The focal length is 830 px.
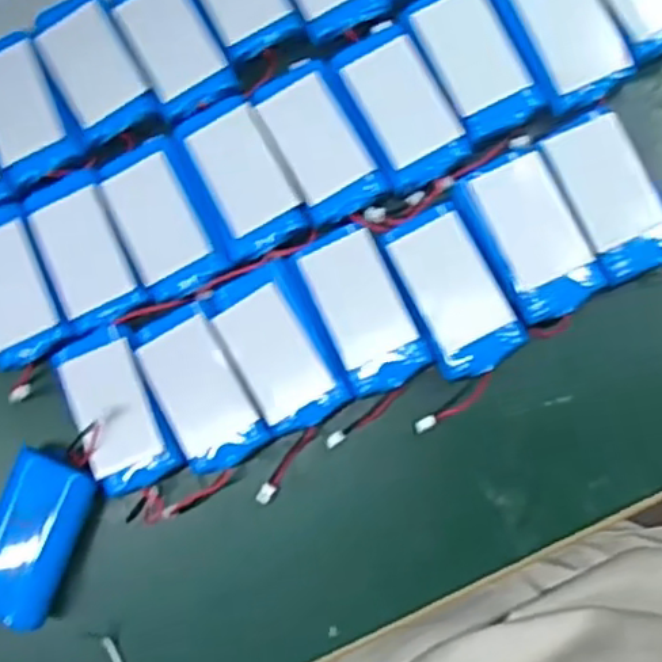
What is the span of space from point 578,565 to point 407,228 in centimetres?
24.1

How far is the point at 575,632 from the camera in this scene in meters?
0.425

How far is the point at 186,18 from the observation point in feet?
1.165

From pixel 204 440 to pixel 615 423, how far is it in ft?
0.549

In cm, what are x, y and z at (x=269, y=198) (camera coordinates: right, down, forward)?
(-2.6, -5.5, 34.4)

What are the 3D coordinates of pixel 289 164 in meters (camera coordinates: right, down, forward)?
(-0.017, -0.070, 0.344)

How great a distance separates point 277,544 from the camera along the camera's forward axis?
1.152 feet

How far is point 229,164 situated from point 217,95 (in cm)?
3.4

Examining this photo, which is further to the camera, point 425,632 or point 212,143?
point 425,632

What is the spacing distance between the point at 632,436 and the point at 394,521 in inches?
4.05

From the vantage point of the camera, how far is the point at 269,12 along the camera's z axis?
1.154 ft

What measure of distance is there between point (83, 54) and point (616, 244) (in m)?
0.240

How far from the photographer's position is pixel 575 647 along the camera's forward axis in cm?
41.5

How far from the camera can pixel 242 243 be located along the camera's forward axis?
0.348 meters

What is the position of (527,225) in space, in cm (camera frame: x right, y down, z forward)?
(7.8, -4.2, 33.3)

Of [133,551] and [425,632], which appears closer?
[133,551]

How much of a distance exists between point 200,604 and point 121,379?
10.1 centimetres

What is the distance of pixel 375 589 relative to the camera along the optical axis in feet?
1.138

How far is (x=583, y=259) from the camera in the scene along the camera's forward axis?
13.04 inches

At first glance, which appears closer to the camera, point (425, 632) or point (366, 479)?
point (366, 479)

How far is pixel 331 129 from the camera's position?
0.344m
